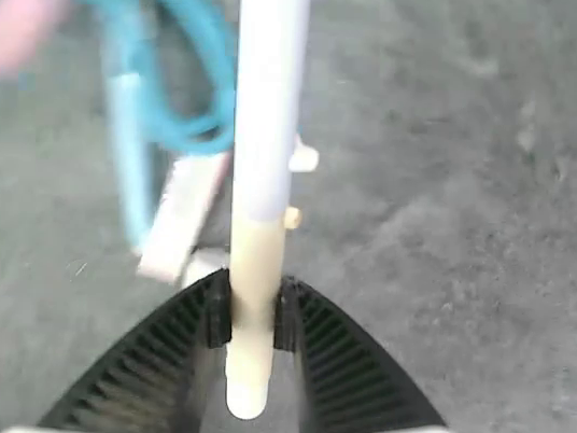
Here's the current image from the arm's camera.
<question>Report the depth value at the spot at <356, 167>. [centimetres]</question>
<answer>19.5</answer>
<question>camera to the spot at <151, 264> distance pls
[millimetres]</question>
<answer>194</answer>
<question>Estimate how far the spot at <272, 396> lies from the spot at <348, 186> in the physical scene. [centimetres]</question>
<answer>10.8</answer>
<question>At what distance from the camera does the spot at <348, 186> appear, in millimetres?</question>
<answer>198</answer>
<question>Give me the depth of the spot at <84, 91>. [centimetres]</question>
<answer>18.3</answer>
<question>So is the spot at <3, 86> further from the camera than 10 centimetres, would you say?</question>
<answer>Yes</answer>
